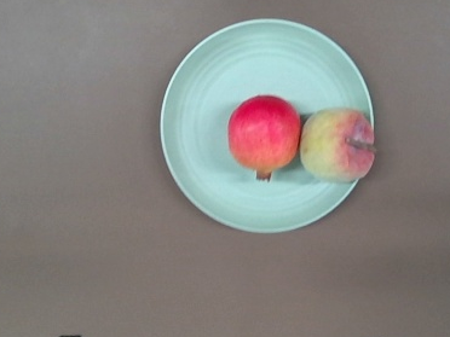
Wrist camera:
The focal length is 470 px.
the pomegranate at (265, 126) to the plate at (286, 59) straight line: 0.093 meters.
object width the pomegranate at (265, 126): 0.077 meters.
distance from camera to the plate: 0.500 meters.
range to the pomegranate at (265, 126): 0.453 meters.
